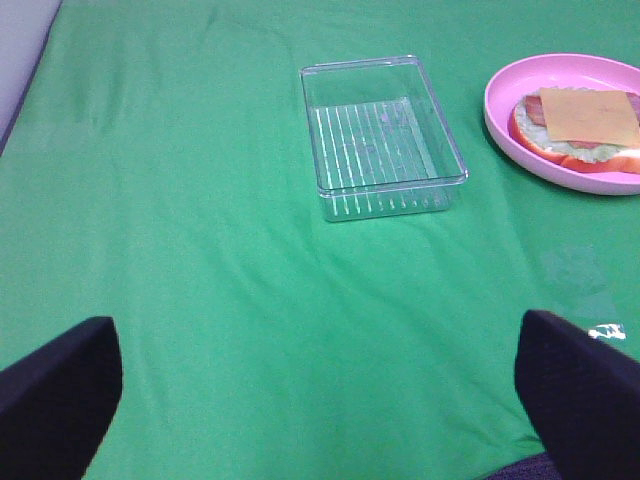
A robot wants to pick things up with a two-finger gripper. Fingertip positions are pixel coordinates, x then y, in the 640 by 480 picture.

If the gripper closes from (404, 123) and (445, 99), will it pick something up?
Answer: Yes

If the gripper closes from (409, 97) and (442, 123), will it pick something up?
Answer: No

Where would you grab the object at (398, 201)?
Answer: [[406, 132], [458, 127]]

